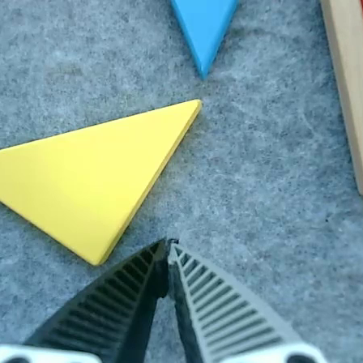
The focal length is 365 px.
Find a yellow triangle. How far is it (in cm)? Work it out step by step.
Position in the image: (84, 182)
Edge pixels: (75, 130), (107, 256)
Size in the image = sqrt((107 - 75)**2 + (256 - 130)**2) = 130 px
Real size ~ 4.5 cm
Depth = focal length * real size / size in the image = 365 * 4.5 / 130 = 12.6 cm
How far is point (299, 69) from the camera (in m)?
0.127
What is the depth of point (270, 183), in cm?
12.6
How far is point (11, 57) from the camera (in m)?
0.139
